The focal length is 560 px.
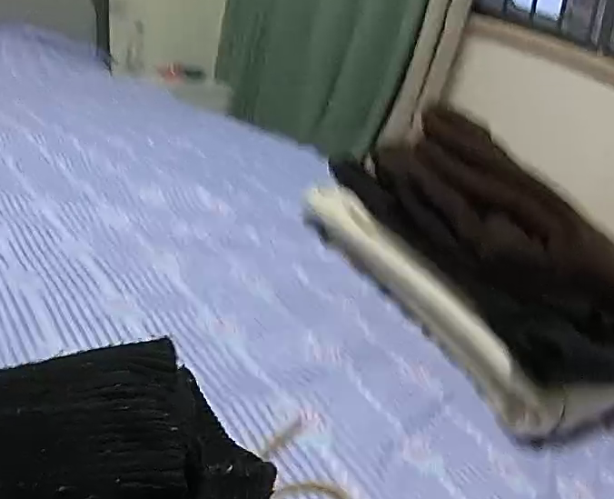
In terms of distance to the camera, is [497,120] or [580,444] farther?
[497,120]

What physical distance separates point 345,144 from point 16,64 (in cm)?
106.3

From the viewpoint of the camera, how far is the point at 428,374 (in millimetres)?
379

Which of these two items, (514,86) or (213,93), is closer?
(514,86)

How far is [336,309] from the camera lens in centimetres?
42.7

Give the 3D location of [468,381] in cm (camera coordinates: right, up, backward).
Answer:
(11.9, -9.0, -39.0)

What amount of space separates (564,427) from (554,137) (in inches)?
52.02

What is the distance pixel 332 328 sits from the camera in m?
0.396

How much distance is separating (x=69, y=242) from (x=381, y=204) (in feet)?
0.921

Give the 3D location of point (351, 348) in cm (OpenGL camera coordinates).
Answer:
(3.0, -6.7, -37.9)

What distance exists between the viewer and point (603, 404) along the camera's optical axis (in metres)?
0.391

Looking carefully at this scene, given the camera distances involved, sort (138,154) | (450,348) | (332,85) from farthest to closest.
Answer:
(332,85) > (138,154) > (450,348)

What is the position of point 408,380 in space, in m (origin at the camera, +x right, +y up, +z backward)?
(0.068, -0.084, -0.362)

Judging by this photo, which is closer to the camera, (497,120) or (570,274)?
(570,274)

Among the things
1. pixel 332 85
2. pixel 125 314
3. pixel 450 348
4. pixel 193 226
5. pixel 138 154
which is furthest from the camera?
pixel 332 85

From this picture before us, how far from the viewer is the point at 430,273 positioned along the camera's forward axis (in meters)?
0.474

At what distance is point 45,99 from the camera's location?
0.939 m

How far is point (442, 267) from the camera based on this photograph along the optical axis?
453 mm

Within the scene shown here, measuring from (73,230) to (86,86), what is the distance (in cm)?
83.2

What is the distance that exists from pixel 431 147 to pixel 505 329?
21.2 cm

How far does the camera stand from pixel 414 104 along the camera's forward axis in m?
1.684

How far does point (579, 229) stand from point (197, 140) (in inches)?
23.67

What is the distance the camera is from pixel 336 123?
6.228 ft
